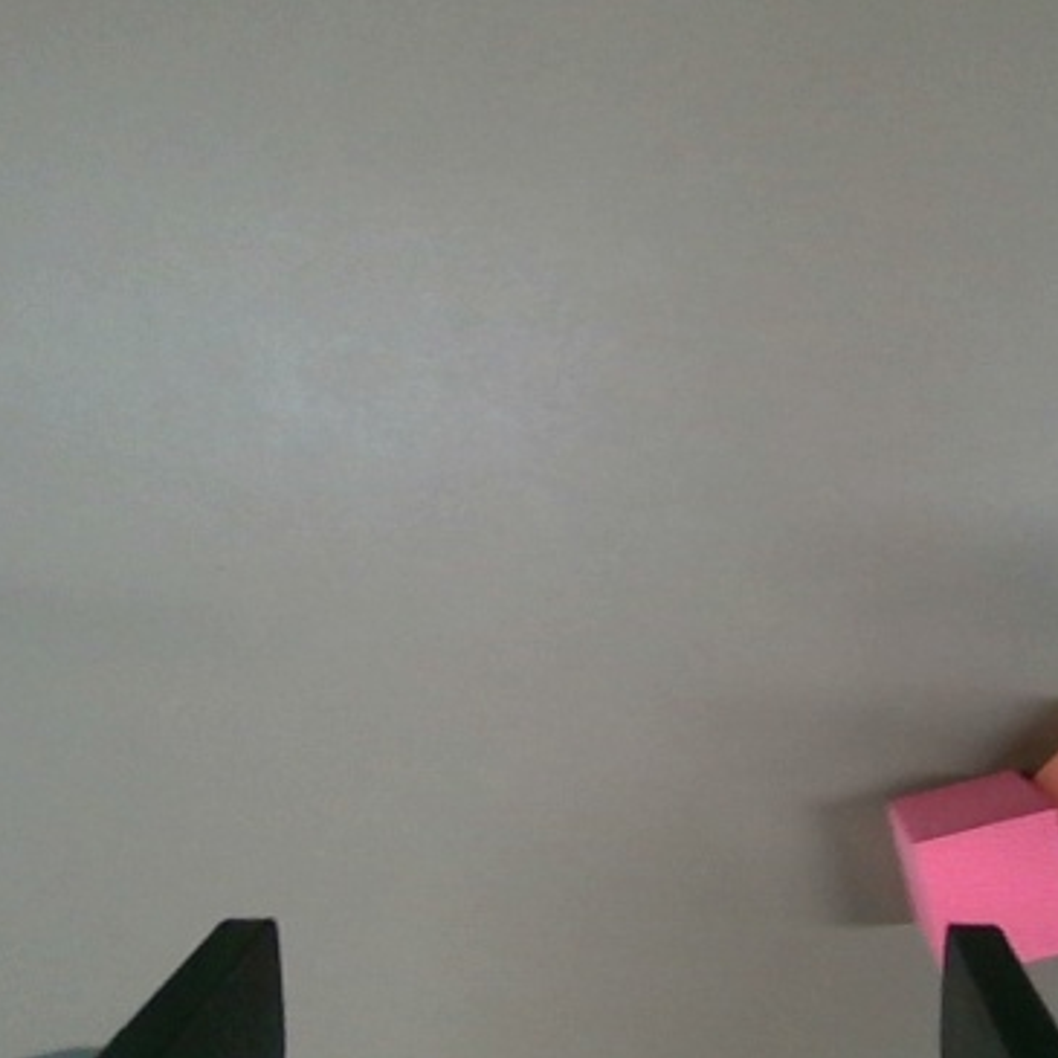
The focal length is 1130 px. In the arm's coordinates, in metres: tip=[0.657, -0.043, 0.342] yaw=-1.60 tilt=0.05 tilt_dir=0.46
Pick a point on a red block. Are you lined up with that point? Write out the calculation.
Red block: at (984, 853)
Going straight down, the gripper lands at: (677, 664)
Offset right in the image ≈ 0.123 m
Offset up in the image ≈ -0.070 m
Image right, in the arm's axes = (cos(yaw), sin(yaw)) = (cos(-1.60), sin(-1.60)) = (-0.029, -1.000)
Image up, in the arm's axes = (-sin(yaw), cos(yaw)) = (1.000, -0.029)
Move = offset right × image right + offset up × image up = 0.123 × (-0.029, -1.000) + (-0.070) × (1.000, -0.029) = (-0.074, -0.121) m
Target = tip + move = (0.657, -0.043) + (-0.074, -0.121) = (0.583, -0.164) m
Length of the move = √((-0.074)² + (-0.121)²) = 0.142 m
Lined up (within 0.02 m)? 0.142 ≥ 0.02, so no
